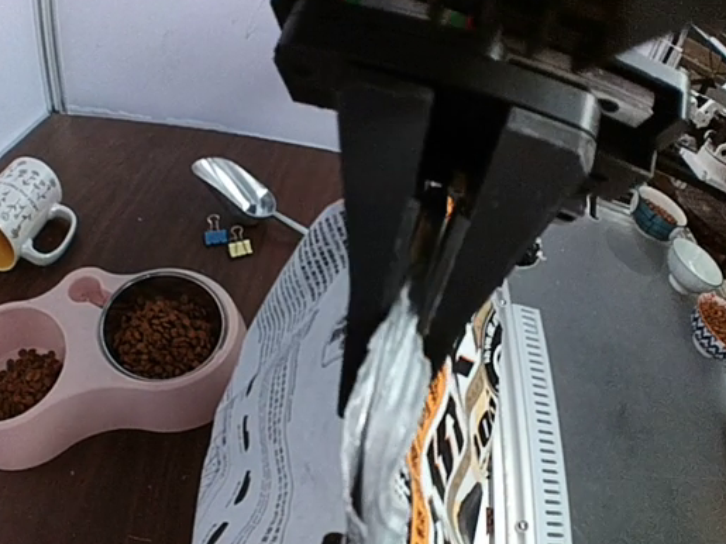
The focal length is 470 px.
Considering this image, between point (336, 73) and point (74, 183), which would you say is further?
point (74, 183)

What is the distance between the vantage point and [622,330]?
0.578 metres

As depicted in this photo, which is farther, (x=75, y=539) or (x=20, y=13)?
(x=20, y=13)

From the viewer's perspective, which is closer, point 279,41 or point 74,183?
point 279,41

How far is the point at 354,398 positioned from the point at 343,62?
0.069 meters

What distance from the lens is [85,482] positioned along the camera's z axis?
0.318m

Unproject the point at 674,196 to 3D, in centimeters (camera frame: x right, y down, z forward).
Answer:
(90.1, -23.4, 116.9)

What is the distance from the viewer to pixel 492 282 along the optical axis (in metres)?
0.098

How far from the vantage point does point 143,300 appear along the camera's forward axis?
0.424 meters

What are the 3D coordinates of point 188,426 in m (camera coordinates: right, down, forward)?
(-0.151, 0.131, 0.374)

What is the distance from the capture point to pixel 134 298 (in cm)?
41.8

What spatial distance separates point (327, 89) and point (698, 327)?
0.685 metres

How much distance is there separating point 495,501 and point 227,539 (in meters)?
0.300

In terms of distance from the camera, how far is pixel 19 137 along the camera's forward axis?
654 millimetres

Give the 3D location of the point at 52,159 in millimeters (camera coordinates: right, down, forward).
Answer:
(-477, -183, 617)

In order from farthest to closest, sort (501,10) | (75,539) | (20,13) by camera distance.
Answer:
(20,13) → (75,539) → (501,10)

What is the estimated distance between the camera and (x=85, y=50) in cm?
69.6

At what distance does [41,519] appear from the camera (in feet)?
0.933

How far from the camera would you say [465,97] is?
0.303 ft

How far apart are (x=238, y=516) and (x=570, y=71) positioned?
18.8cm

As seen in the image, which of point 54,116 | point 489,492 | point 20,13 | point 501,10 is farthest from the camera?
point 54,116

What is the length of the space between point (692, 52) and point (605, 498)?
2.206 feet

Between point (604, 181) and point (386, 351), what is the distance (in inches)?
3.31
